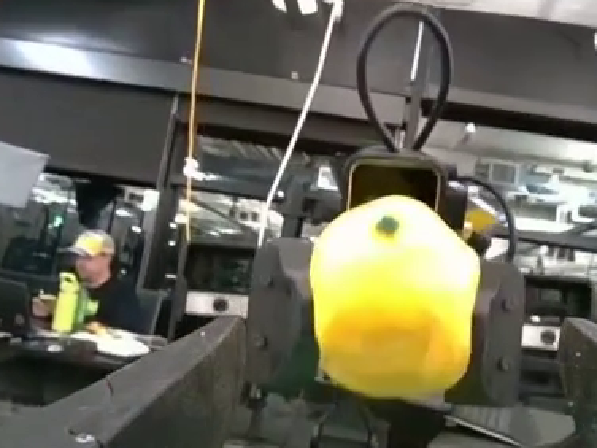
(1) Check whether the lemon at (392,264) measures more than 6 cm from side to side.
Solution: No.
